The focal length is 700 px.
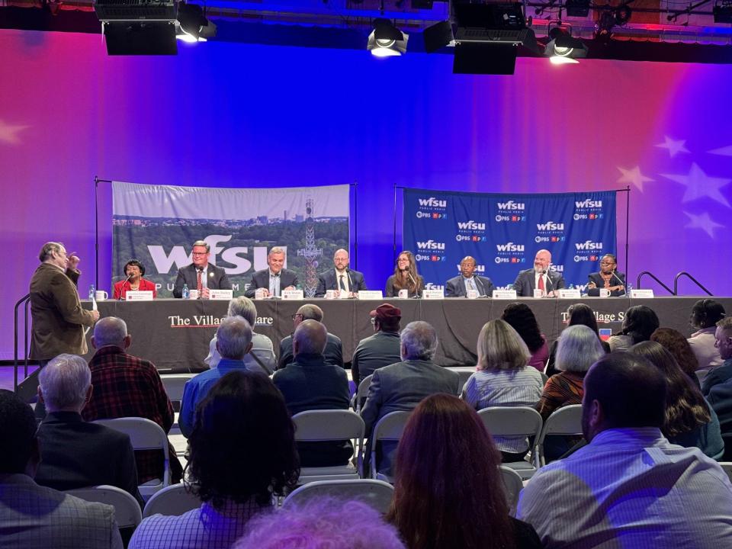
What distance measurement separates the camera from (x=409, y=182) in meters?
9.62

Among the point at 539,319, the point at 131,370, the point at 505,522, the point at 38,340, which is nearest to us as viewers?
the point at 505,522

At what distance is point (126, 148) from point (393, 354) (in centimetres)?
606

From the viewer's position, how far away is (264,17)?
29.9ft

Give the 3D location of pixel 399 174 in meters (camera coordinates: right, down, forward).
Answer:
(0.47, -1.38, 9.62)

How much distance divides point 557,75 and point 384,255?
11.8ft

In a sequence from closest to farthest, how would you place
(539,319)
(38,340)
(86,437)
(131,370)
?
1. (86,437)
2. (131,370)
3. (38,340)
4. (539,319)

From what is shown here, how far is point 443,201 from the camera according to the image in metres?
8.99

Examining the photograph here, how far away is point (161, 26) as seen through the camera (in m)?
6.77

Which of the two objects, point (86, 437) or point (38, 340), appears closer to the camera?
point (86, 437)

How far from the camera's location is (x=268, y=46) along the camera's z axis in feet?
30.6

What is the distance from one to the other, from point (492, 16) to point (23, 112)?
5.71 m

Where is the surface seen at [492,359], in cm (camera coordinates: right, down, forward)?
(60, 40, 331)

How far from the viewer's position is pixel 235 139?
30.3 feet

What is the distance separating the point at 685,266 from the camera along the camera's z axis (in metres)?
10.0

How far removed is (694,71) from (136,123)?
7.94 meters

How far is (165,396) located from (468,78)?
25.4 ft

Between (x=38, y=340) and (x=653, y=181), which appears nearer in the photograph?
(x=38, y=340)

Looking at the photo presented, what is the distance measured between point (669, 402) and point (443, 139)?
765cm

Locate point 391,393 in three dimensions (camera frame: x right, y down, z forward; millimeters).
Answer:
(117, 546, 3182)

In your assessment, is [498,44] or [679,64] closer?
[498,44]

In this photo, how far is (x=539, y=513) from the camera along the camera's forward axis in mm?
1538

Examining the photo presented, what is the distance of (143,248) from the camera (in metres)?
8.24
